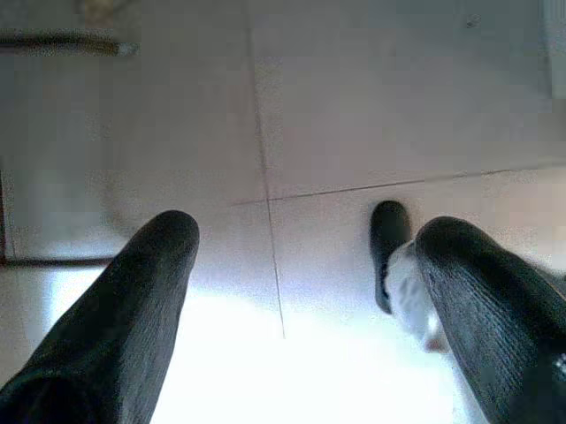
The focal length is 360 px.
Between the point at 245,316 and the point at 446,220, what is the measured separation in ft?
2.13

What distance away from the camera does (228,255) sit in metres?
0.70

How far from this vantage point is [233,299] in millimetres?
704

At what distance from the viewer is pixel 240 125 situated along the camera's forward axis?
657mm

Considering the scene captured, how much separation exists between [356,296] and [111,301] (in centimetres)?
61.7

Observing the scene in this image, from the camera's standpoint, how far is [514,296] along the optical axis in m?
0.07

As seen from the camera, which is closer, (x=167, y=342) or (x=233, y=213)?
(x=167, y=342)

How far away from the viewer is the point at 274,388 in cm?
69.7

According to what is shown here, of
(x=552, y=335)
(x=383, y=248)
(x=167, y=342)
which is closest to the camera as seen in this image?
(x=552, y=335)

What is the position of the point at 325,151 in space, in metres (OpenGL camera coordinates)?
(0.070, 0.108, -0.654)

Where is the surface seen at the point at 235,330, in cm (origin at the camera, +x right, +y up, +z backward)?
(-9.9, -23.6, -70.9)

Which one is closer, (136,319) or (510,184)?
(136,319)

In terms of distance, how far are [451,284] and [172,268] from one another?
0.07m

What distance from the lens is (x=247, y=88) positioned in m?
0.65

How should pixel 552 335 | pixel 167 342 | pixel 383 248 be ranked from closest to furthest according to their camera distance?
pixel 552 335, pixel 167 342, pixel 383 248

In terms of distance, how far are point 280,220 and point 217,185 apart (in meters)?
0.14

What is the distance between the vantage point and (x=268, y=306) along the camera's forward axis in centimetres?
69.4

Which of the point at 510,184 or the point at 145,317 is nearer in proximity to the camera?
the point at 145,317

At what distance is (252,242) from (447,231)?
0.61 m

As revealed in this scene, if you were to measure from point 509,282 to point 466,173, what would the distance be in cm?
60.5

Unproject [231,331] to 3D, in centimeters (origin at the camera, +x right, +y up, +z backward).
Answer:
(-10.8, -23.8, -71.1)

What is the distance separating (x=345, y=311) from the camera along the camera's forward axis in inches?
25.63

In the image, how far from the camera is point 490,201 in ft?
2.02
